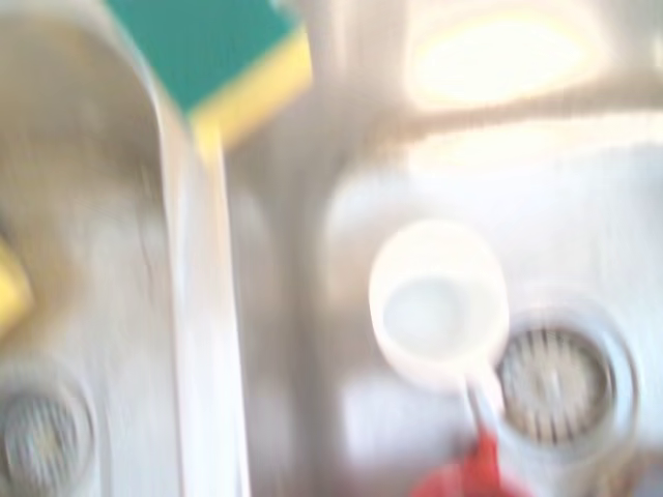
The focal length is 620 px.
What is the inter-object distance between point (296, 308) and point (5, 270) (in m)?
0.227

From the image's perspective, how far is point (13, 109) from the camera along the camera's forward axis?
491 mm

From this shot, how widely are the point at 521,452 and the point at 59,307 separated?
0.362 meters

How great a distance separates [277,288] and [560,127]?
0.252 meters

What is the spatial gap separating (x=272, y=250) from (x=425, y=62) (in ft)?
0.630

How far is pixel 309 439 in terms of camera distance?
1.477 ft

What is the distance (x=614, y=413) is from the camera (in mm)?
449

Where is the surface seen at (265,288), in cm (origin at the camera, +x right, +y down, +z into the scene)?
(-5.7, 2.8, 47.2)

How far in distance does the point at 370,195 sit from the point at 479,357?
154mm

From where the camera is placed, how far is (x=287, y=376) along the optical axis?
1.508ft

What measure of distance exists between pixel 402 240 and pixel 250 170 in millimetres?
144

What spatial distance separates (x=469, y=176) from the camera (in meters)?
0.482

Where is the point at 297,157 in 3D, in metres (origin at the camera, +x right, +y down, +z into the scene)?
(-0.034, -0.075, 0.490)

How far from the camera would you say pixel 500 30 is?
49.5 centimetres

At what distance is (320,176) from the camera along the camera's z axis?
0.487m

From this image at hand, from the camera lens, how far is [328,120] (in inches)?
19.43

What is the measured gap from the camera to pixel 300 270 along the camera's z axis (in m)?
0.474

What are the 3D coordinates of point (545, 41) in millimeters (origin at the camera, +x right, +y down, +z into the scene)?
(161, -165, 492)
